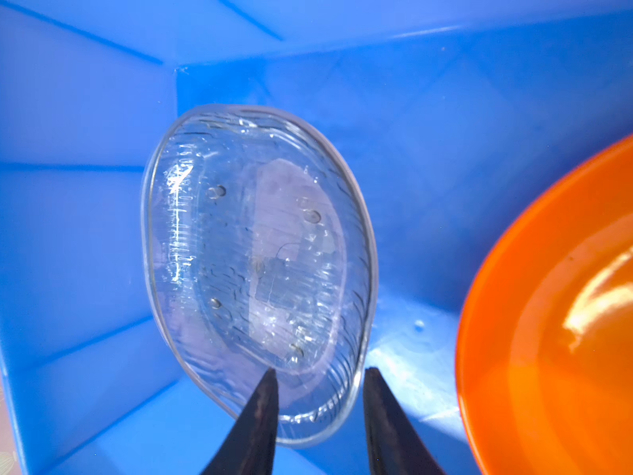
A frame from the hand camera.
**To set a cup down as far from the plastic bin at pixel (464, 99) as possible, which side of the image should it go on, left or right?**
Left

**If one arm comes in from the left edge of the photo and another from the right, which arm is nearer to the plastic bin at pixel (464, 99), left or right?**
Right

